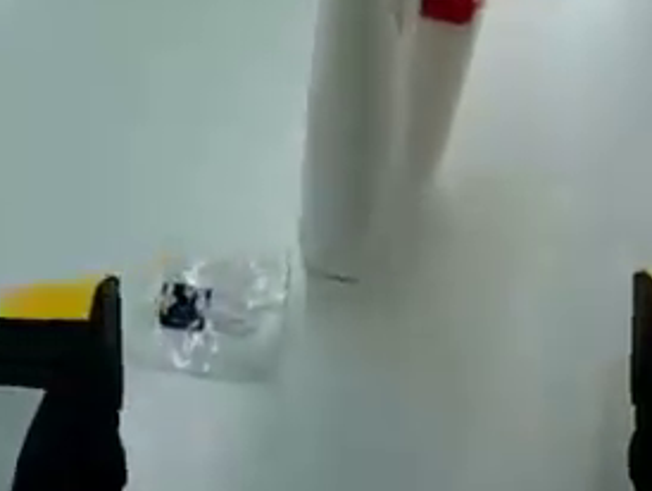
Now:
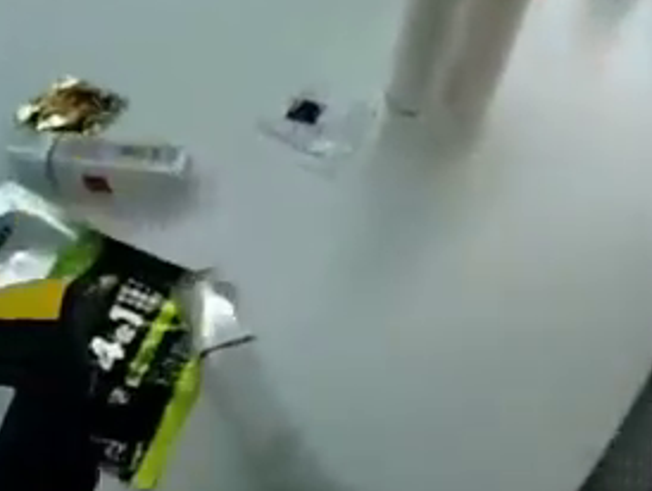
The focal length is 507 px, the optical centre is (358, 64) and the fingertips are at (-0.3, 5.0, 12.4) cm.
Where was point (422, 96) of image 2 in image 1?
[363, 247]
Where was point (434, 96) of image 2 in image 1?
[378, 240]
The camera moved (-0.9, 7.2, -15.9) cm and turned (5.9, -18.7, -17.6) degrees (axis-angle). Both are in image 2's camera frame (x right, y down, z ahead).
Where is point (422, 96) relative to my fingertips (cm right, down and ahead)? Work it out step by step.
In image 1: (363, 247)
Lens distortion: small
Corrected for the turn = (363, 247) rotated by (-5.9, 18.7, 17.6) degrees = (466, 336)
Shift in y = 336 - 96 = 240 px
Pixels from centre = 336 - 64 = 272 px
Depth = (focal length * move down - pixels from centre * move ahead) / shift = (507 * 7.2 - 272 * (-15.9)) / 240 = (3650.4 - (-4324.8)) / 240 = 7975.2 / 240 = 33.2 cm
Right of the camera = (x - centre x) * depth / focal length = (422 - 358) * 33.2 / 507 = 4.2 cm
Down from the camera = (y - centre y) * depth / focal length = (96 - 64) * 33.2 / 507 = 2.1 cm
From the fingertips = (right, down, depth) - fingertips = (4.2, 2.1, 33.2) - (-0.3, 5.0, 12.4) = (4.5, -2.9, 20.8) cm
Would the fingertips close on that exact spot? no
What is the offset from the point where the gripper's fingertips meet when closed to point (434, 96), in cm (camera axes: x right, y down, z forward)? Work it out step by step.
In image 1: (378, 240)
Lens distortion: small
Corrected for the turn = (378, 240) rotated by (-5.9, 18.7, 17.6) degrees = (484, 336)
Shift in y = 336 - 96 = 240 px
Pixels from centre = 336 - 64 = 272 px
Depth = (focal length * move down - pixels from centre * move ahead) / shift = (507 * 7.2 - 272 * (-15.9)) / 240 = (3650.4 - (-4324.8)) / 240 = 7975.2 / 240 = 33.2 cm
Right of the camera = (x - centre x) * depth / focal length = (434 - 358) * 33.2 / 507 = 5.0 cm
Down from the camera = (y - centre y) * depth / focal length = (96 - 64) * 33.2 / 507 = 2.1 cm
From the fingertips = (right, down, depth) - fingertips = (5.0, 2.1, 33.2) - (-0.3, 5.0, 12.4) = (5.3, -2.9, 20.8) cm
Would the fingertips close on that exact spot? no
